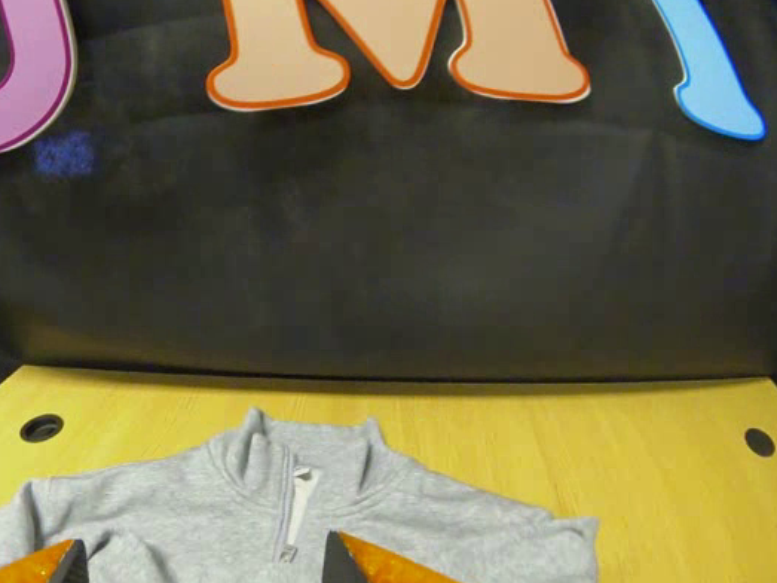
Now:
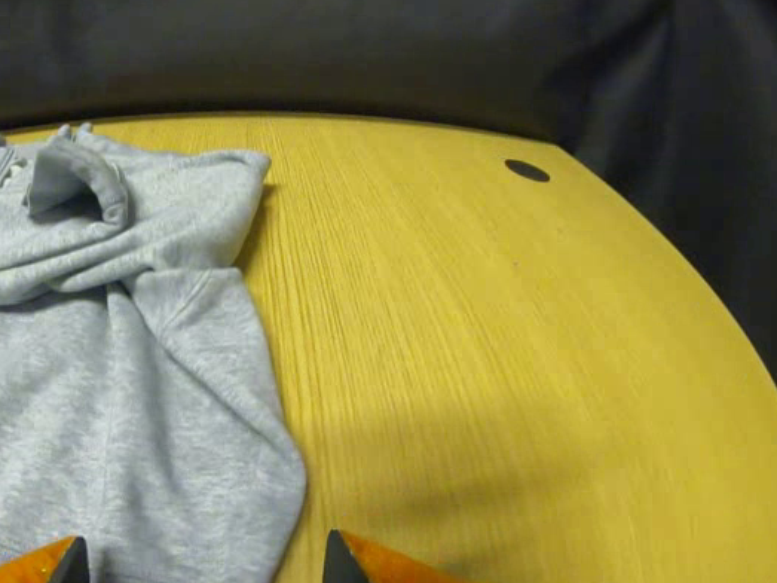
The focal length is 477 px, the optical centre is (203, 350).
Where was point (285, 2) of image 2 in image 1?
[588, 259]
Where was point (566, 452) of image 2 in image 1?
out of view
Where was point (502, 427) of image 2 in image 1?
out of view
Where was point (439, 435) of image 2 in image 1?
out of view
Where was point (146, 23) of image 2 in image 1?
[443, 276]
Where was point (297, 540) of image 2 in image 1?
out of view
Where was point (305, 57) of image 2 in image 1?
[595, 325]
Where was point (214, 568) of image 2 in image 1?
out of view
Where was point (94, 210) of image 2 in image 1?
out of view
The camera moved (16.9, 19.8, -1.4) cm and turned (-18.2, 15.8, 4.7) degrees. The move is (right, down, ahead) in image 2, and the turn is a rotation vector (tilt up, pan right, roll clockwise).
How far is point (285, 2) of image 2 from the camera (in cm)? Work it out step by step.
Same point in image 1: (588, 259)
Lens distortion: too large to triangulate
Depth by eye ~ 39.5 cm
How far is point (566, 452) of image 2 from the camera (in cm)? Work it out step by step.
Same point in image 1: out of view, so can't triangulate
Depth by eye ~ 17.8 cm
